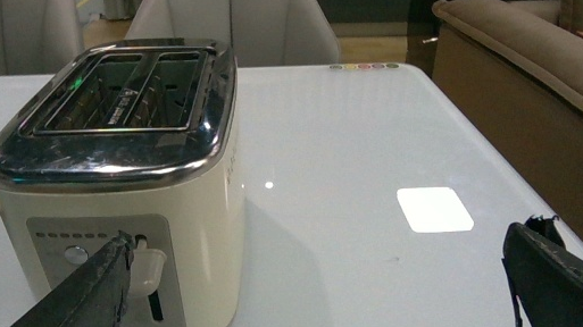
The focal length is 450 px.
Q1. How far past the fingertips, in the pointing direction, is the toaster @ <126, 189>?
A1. Looks like 12.9 cm.

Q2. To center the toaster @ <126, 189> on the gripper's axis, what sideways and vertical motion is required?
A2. Move 8.5 cm left and 8.2 cm down.

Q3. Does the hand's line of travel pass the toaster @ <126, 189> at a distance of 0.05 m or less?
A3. No

